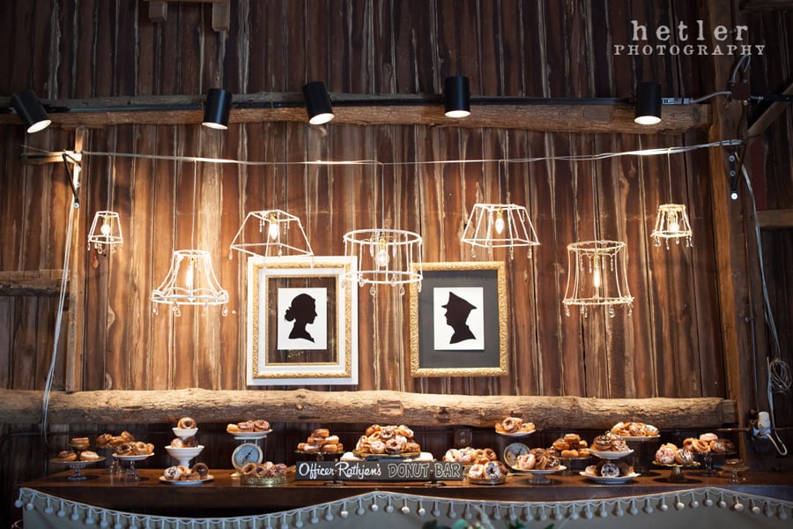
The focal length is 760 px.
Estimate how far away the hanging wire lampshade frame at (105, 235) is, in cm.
532.8
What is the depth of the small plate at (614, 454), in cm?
455.9
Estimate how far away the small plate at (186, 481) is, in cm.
450.2
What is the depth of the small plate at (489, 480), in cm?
440.6
